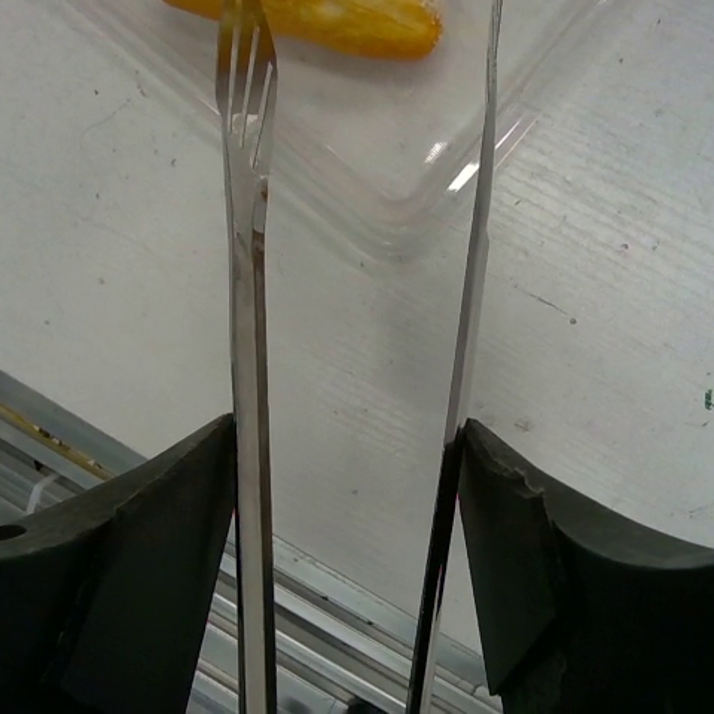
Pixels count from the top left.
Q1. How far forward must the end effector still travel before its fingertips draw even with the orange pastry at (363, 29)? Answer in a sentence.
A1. The gripper's remaining advance to be level with the orange pastry at (363, 29) is 4.9 inches.

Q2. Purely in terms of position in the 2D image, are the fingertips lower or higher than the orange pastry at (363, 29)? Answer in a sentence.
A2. The fingertips are lower in the 2D image.

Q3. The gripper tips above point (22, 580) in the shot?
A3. Yes.

